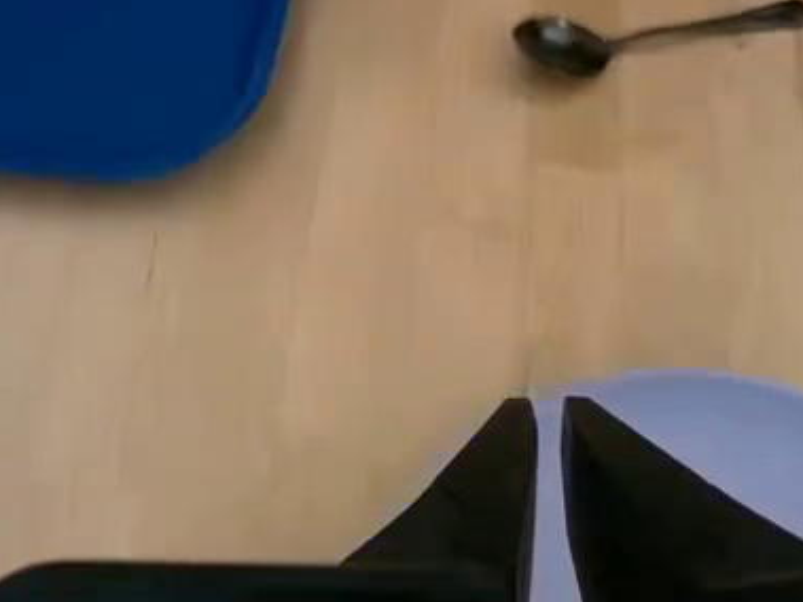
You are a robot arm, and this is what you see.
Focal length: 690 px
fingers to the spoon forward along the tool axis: 26.4 cm.
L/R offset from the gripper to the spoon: Right by 3.3 cm.
